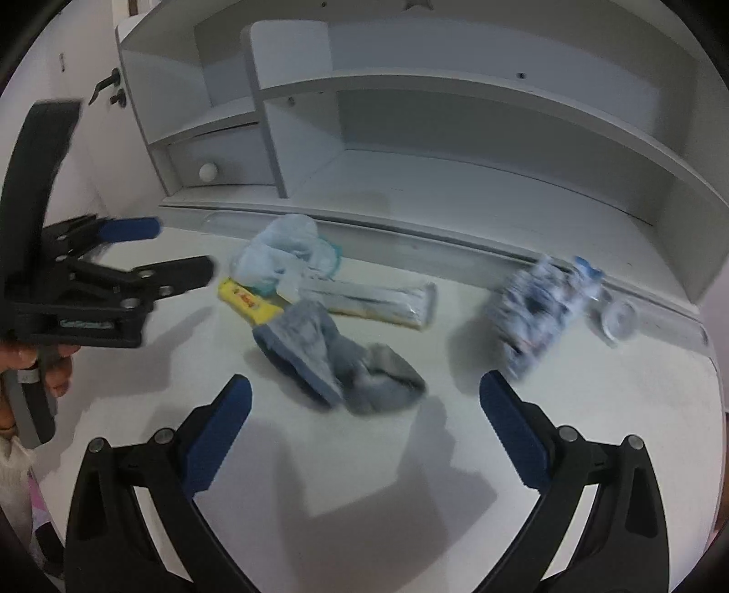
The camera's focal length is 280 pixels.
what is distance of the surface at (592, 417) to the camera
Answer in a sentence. It's 102 millimetres away.
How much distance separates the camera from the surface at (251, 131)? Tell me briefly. Close to 224 millimetres.
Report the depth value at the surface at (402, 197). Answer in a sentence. That's 247 millimetres.
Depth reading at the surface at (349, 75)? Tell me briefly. Close to 155 millimetres.
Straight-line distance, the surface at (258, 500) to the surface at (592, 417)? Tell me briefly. Close to 172 millimetres.
